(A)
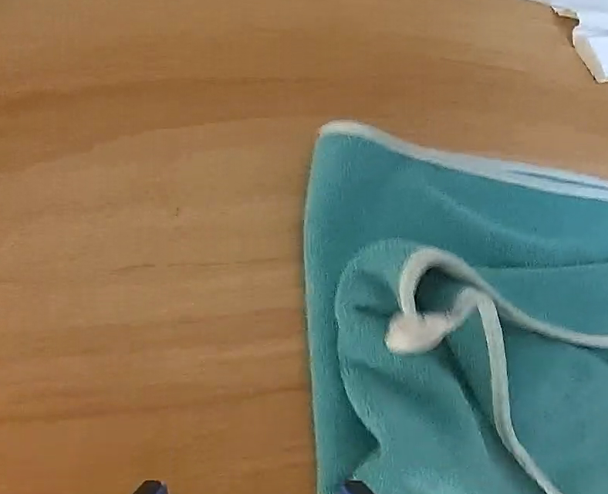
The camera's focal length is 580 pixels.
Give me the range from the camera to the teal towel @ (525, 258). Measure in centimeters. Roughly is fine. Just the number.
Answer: 29
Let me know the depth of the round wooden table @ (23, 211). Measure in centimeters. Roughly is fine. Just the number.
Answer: 24
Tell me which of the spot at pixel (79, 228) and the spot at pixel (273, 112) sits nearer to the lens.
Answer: spot at pixel (79, 228)
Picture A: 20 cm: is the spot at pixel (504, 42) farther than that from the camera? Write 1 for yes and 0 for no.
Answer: 1
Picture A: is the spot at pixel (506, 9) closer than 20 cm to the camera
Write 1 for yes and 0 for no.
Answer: 0
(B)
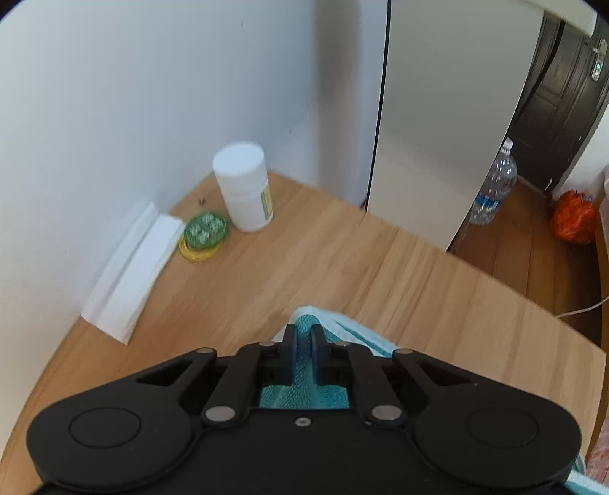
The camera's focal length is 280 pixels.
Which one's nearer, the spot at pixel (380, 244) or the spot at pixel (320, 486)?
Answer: spot at pixel (320, 486)
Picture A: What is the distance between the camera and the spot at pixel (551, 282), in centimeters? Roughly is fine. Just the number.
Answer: 28
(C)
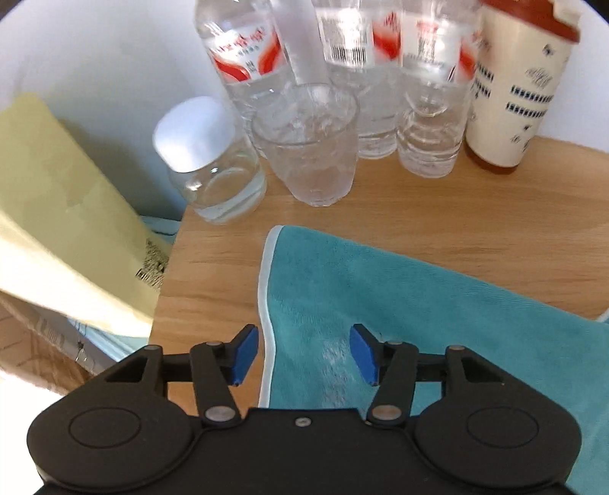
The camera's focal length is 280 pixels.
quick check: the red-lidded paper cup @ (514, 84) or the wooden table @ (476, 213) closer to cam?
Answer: red-lidded paper cup
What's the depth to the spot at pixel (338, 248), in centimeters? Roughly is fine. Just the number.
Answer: 24
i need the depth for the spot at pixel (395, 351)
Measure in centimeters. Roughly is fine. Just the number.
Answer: 10
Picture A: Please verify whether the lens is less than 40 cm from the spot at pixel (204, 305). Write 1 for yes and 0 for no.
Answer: 1
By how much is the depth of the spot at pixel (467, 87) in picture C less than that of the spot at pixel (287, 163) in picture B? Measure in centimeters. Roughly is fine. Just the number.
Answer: 27
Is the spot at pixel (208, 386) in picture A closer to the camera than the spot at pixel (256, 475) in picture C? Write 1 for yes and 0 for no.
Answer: 0
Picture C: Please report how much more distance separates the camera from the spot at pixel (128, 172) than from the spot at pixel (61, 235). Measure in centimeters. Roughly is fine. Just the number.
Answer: 20
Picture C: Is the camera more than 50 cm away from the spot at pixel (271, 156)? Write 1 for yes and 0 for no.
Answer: 0
